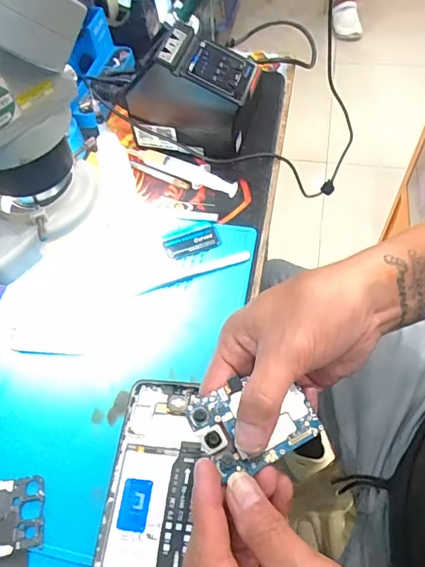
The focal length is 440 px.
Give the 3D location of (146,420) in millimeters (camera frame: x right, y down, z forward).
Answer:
(-53, 109, 349)

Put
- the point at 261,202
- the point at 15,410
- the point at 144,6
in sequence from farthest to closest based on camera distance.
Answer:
the point at 144,6
the point at 261,202
the point at 15,410

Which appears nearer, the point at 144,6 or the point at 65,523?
the point at 65,523

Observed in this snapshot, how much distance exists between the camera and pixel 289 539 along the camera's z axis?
19.8cm

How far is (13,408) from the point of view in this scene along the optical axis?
0.365 m

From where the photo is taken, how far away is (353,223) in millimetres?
1539

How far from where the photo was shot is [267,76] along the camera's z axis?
1.894ft

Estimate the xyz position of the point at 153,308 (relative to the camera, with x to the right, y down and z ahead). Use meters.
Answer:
(-0.055, 0.024, 0.408)

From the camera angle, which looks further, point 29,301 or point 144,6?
point 144,6

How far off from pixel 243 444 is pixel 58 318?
0.246 m

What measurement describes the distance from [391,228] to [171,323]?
86.1 cm

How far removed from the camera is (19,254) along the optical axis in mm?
322

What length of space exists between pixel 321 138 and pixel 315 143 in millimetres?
26

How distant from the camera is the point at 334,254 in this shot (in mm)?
1578

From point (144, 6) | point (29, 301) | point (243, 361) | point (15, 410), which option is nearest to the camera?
point (243, 361)

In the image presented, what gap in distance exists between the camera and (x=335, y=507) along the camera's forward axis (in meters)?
0.584

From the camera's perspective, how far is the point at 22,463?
1.116 feet

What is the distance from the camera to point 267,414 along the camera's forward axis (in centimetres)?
22.3

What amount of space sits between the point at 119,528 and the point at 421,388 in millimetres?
358

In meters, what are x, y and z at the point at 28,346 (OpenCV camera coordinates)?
(-0.165, 0.057, 0.394)

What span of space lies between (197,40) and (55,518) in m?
0.451

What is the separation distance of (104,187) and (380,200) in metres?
1.239

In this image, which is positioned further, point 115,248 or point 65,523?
point 115,248
